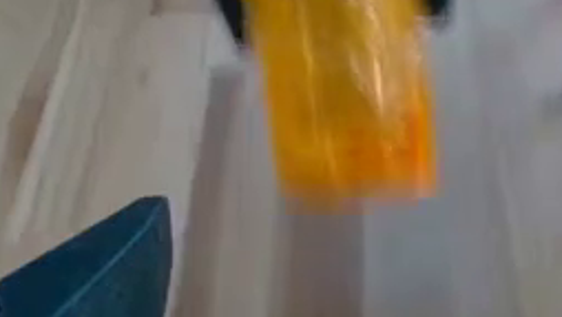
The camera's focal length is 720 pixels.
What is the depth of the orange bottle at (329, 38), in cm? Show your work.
Physical size ≈ 4.0 cm
Edges: (252, 45), (424, 31)
Size in the image = √((424 - 252)² + (45 - 31)²) = 173 px
Depth = focal length · physical size / size in the image = 720 · 4.0 / 173 = 16.6 cm
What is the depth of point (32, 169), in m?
0.369
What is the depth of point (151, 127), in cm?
38.6
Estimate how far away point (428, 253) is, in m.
0.347
